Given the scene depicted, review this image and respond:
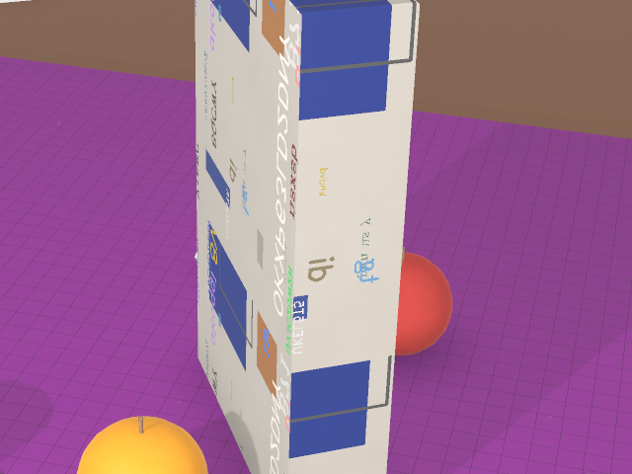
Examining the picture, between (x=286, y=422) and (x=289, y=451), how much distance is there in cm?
1.7

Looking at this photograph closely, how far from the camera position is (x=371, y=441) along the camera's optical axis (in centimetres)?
79.4

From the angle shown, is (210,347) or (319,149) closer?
(319,149)

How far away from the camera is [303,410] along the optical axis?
768 mm

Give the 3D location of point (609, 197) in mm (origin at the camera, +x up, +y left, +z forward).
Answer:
(31, -236, 1187)

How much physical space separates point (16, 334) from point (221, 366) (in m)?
0.166

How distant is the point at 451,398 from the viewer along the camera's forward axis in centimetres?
94.3

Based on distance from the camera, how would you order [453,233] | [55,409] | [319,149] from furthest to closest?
[453,233] > [55,409] > [319,149]

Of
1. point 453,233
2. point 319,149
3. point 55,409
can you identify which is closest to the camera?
point 319,149

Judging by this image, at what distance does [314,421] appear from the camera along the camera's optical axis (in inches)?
30.49

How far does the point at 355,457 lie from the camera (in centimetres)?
79.6

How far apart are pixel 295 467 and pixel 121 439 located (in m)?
0.094

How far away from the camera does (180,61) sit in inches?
132.00

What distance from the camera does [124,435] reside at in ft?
2.599

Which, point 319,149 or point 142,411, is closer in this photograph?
point 319,149

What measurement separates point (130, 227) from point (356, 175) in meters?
0.443

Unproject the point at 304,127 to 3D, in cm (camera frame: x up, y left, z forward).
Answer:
(5.1, 0.5, 68.6)

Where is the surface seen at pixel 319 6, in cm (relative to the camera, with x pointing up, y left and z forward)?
(10.4, -0.2, 66.5)

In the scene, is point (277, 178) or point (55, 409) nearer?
point (277, 178)

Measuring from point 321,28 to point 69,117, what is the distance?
65.8 centimetres

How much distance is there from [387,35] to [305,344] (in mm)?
168

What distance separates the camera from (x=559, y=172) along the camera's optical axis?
4.014ft

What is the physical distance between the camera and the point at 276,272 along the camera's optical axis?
757 millimetres
